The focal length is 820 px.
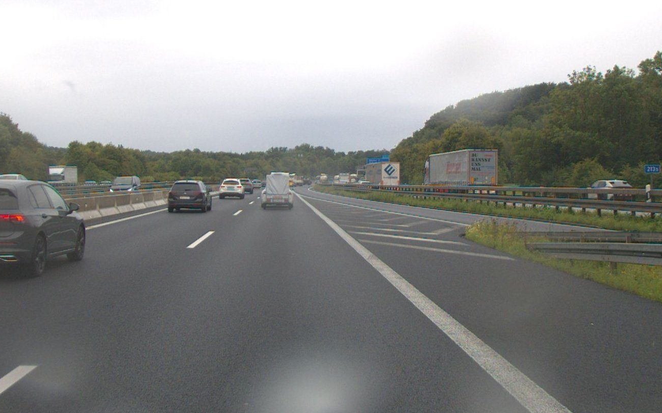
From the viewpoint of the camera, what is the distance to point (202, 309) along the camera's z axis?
964cm

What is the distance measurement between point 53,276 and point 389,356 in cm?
755

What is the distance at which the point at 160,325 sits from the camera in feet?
28.7

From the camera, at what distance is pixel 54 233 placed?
13393mm

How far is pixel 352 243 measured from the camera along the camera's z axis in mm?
20413

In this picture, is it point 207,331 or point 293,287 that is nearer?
point 207,331

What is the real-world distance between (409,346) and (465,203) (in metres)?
37.8

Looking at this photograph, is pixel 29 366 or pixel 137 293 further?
pixel 137 293

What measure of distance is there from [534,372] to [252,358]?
2366 mm

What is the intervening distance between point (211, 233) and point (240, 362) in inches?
650

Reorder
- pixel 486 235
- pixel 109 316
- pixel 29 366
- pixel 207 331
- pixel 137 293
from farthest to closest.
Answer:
pixel 486 235
pixel 137 293
pixel 109 316
pixel 207 331
pixel 29 366

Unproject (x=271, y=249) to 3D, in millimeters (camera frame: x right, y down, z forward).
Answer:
(-1342, 926, 18529)

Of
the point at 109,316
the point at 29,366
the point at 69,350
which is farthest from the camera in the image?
the point at 109,316

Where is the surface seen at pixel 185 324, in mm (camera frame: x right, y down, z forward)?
(-1562, 1214, 8860)

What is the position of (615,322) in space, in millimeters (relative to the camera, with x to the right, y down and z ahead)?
(3183, 1239, 9358)

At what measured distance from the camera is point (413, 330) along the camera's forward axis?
28.2 ft

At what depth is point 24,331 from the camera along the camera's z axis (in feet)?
26.8

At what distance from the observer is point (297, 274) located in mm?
13459

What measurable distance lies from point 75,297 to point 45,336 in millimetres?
2785

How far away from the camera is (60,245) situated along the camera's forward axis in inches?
545

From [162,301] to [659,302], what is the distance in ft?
21.0

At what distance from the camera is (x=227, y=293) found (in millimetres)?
11207

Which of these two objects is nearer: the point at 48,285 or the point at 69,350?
the point at 69,350
